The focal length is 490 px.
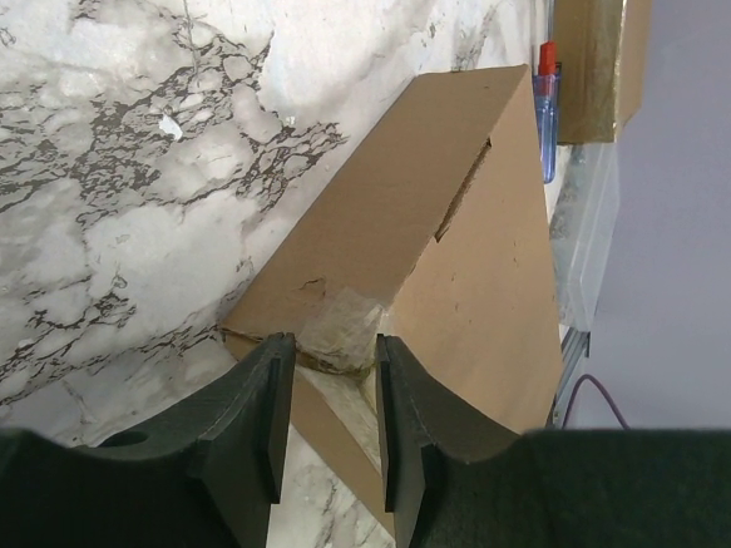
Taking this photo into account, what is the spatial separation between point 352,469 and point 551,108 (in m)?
0.365

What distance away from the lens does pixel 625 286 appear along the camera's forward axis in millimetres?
767

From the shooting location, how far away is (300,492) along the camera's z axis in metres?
0.231

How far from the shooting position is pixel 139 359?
15.2cm

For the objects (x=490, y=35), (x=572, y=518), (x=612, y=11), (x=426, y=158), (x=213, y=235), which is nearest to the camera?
(x=572, y=518)

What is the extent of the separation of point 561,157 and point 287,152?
448mm

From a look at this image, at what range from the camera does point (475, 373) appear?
23.1cm

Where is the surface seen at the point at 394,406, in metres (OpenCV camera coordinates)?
(0.006, 0.029, 0.105)

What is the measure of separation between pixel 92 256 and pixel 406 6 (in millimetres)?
202

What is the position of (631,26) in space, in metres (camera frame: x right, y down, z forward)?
(0.243, -0.226, 0.455)

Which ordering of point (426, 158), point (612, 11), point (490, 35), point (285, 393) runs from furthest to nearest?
1. point (612, 11)
2. point (490, 35)
3. point (426, 158)
4. point (285, 393)

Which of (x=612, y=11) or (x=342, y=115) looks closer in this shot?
(x=342, y=115)

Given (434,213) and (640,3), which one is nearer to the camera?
(434,213)

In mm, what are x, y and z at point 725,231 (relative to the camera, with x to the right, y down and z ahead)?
(483, -57, 665)

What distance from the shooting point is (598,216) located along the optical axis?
56.7 centimetres

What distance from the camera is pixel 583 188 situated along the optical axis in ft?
1.847

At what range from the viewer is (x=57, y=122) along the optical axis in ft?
0.408

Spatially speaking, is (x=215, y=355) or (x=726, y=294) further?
(x=726, y=294)

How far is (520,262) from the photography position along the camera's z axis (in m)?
0.268

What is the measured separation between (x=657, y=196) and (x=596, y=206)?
0.647ft

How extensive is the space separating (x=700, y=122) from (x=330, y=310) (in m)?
0.668

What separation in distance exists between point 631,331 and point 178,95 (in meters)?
0.816

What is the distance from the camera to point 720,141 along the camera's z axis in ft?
2.052
